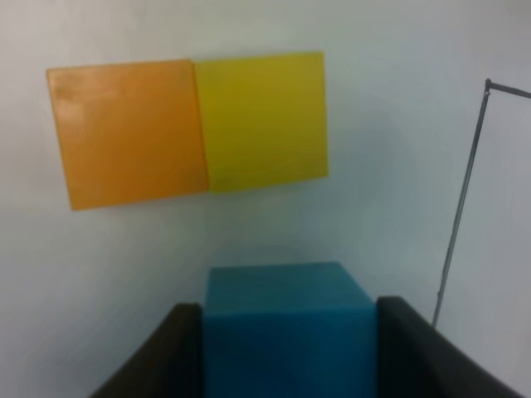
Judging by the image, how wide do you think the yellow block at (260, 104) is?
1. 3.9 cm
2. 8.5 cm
1.

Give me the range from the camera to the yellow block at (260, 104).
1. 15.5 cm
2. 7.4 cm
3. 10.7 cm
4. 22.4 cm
1.

